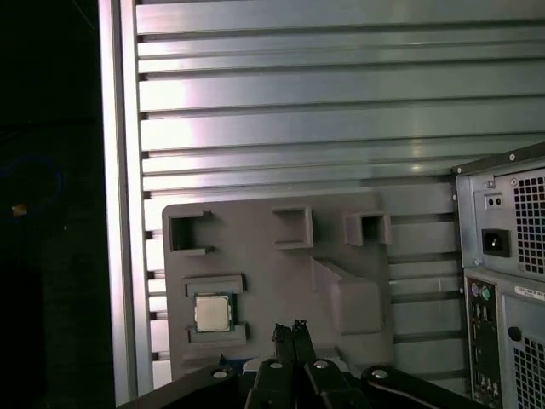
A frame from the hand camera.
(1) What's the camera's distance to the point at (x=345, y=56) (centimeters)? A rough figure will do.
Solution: 35 centimetres.
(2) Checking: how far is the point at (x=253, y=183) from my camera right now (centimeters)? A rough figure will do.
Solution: 34 centimetres.
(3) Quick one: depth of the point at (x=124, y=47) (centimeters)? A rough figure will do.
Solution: 34 centimetres.
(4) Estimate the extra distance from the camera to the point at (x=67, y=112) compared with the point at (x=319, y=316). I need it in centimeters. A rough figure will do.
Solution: 84 centimetres.
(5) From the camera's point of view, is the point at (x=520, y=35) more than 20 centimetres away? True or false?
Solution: True.
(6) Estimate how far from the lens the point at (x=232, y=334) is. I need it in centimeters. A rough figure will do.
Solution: 32 centimetres.
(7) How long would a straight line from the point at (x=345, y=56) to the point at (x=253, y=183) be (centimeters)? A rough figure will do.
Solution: 16 centimetres.
